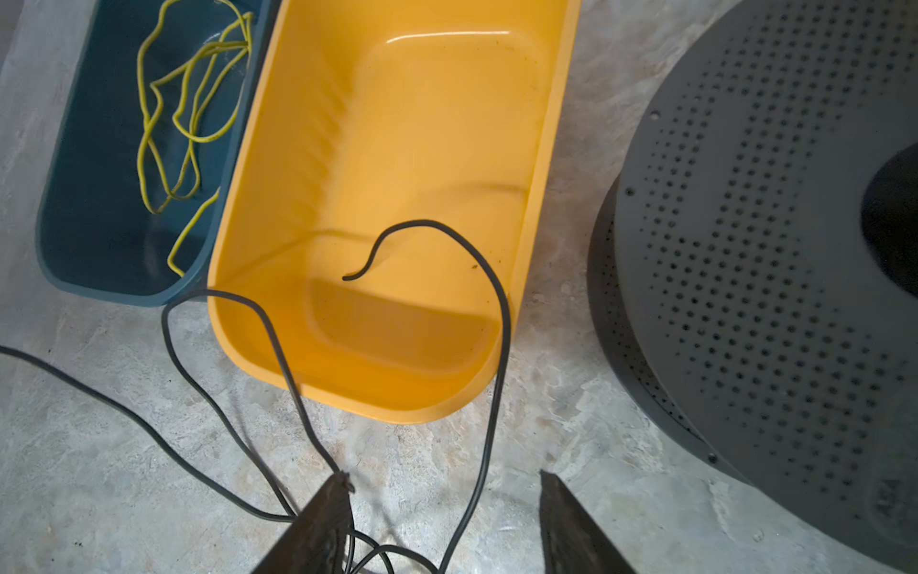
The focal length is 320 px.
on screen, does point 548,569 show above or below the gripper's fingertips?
below

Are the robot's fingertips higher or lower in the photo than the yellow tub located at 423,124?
lower

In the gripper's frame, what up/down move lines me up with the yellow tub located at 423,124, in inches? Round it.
up 4 inches

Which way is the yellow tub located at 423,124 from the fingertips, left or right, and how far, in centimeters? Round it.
left 1 centimeter

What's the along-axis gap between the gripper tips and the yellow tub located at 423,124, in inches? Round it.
7 inches

